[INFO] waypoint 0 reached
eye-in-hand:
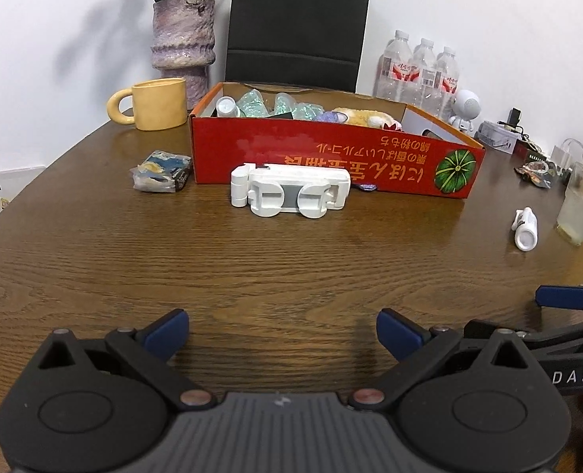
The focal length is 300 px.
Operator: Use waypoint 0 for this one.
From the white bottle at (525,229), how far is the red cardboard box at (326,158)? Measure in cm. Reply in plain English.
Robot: roughly 23 centimetres
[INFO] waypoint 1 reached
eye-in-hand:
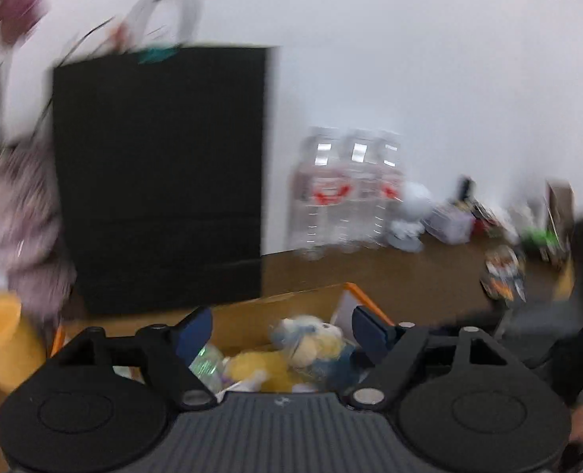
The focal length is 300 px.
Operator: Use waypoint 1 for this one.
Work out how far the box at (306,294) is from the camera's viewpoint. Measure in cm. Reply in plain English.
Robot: The camera is 32 centimetres from the box at (306,294).
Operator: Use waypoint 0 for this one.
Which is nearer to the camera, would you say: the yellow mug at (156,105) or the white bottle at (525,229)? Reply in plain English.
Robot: The white bottle is the nearer one.
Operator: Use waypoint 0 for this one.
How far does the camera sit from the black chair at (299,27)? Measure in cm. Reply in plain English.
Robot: Depth: 45 centimetres.
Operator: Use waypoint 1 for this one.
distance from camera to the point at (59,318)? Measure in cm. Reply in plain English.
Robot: Approximately 32 centimetres.
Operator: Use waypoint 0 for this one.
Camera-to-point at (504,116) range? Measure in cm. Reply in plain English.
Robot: The camera is 67 centimetres from the point at (504,116).
